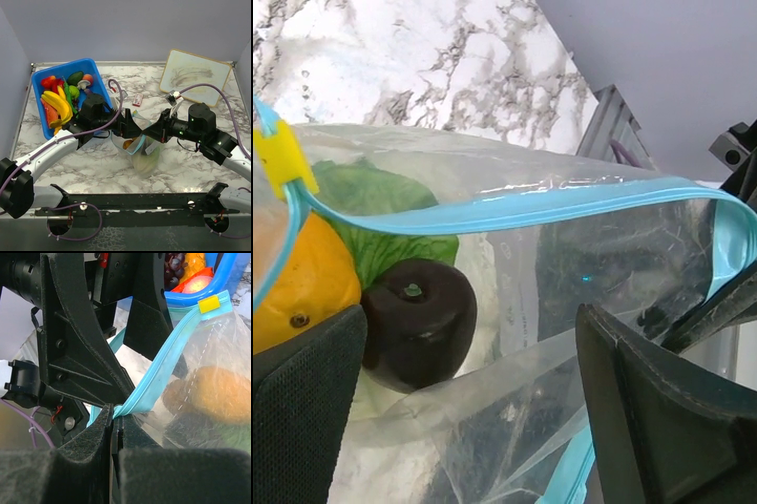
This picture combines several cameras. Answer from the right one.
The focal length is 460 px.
sideways move needed to align with the dark eggplant near (x=417, y=315)?
2.1cm left
Give the along-axis distance from the fingertip plane to the dark eggplant near (x=417, y=315).
~1.1cm
